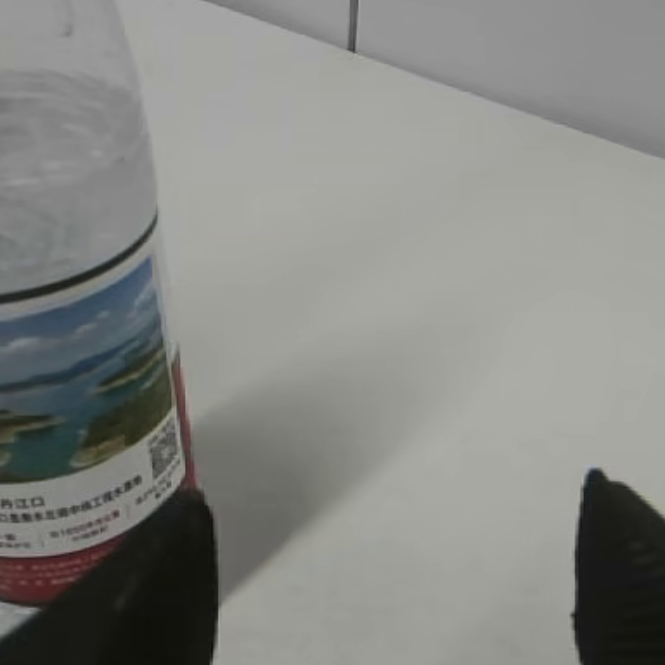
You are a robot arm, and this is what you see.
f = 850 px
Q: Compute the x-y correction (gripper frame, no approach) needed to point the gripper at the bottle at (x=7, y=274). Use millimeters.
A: left 68 millimeters, up 25 millimeters
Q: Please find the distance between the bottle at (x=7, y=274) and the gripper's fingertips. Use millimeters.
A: 86 millimeters
